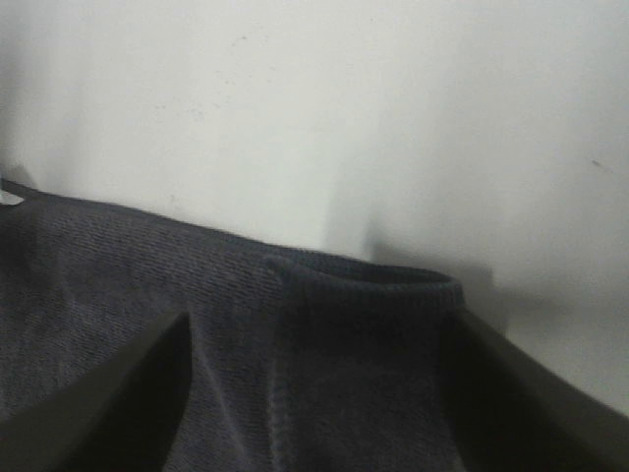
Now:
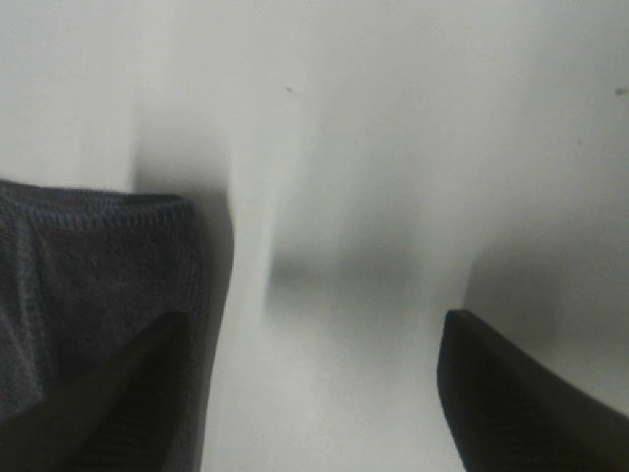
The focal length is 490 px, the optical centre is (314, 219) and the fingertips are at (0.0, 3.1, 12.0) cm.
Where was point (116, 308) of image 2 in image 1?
[361, 395]
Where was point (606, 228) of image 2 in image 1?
out of view
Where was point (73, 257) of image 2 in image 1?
[345, 338]
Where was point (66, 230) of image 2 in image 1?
[346, 307]
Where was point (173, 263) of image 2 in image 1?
[445, 356]
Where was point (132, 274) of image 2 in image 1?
[399, 364]
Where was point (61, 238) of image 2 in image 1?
[340, 317]
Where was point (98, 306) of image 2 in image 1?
[343, 390]
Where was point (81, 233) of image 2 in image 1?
[366, 312]
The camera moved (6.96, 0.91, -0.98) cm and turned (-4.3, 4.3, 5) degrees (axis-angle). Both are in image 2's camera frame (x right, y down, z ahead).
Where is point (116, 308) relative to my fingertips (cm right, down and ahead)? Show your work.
In image 1: (361, 395)
Lens distortion: small
With the camera's turn undone = (361, 395) rotated by (4.3, -4.3, -5) degrees = (337, 351)
Disparity in x = 337 − 116 = 221 px
Pixels from centre = 337 − 314 = 23 px
Depth = (focal length × move right − pixels from centre × move ahead) / disparity = (490 × 6.96 − 23 × (-0.98)) / 221 = (3410.4 − (-22.54)) / 221 = 3432.94 / 221 = 15.5 cm
Right of the camera = (x − centre x) × depth / focal length = (116 − 314) × 15.5 / 490 = -6.3 cm
Down from the camera = (y − centre y) × depth / focal length = (308 − 219) × 15.5 / 490 = 2.8 cm
From the fingertips = (right, down, depth) − fingertips = (-6.3, 2.8, 15.5) − (0.0, 3.1, 12.0) = (-6.3, -0.3, 3.5) cm
Is that point where the fingertips would close? no
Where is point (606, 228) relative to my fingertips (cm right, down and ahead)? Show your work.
In image 1: out of view, so can't triangulate
Depth ≈ 12.3 cm
Right of the camera = (x − centre x) × depth / focal length = (606 − 314) × 12.3 / 490 = 7.3 cm
Down from the camera = (y − centre y) × depth / focal length = (228 − 219) × 12.3 / 490 = 0.2 cm
From the fingertips = (right, down, depth) − fingertips = (7.3, 0.2, 12.3) − (0.0, 3.1, 12.0) = (7.3, -2.9, 0.3) cm
Is that point where the fingertips would close? no
